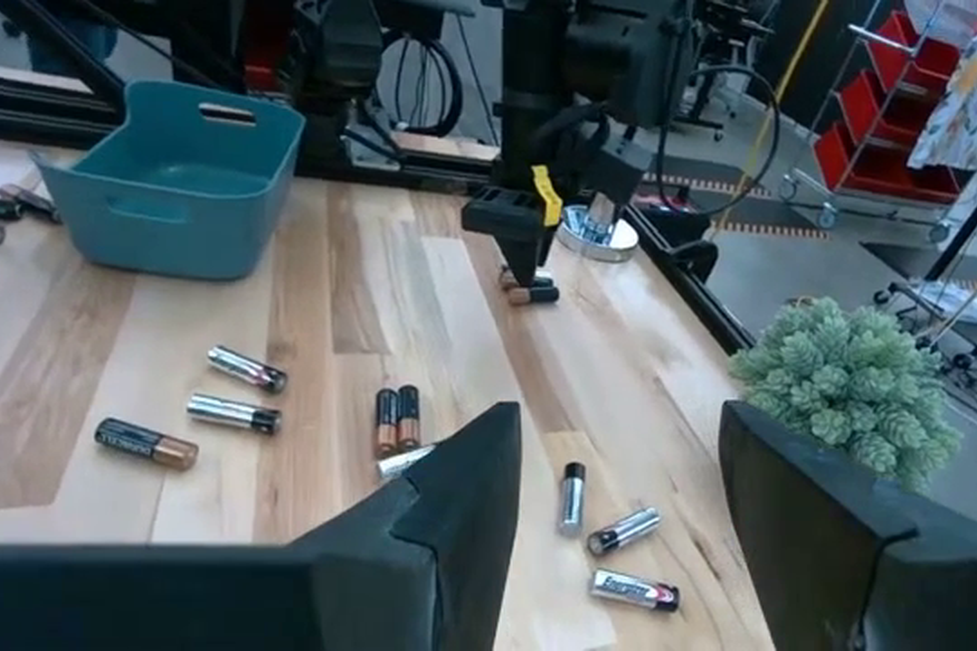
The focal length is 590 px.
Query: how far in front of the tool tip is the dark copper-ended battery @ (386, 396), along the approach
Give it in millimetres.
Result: about 246 millimetres
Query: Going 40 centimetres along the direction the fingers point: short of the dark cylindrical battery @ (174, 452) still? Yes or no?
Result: no
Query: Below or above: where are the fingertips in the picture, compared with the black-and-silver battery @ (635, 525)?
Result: above
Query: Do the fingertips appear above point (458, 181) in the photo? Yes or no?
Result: no
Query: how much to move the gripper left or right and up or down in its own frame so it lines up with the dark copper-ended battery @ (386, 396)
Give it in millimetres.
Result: 127 millimetres to the left; 121 millimetres down
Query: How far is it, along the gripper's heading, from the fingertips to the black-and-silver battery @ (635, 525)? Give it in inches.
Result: about 7.7 inches
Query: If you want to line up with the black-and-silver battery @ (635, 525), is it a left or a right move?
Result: right
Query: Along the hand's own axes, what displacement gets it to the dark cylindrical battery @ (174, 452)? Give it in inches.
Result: 8.6 inches to the left; 4.5 inches down; 6.6 inches forward
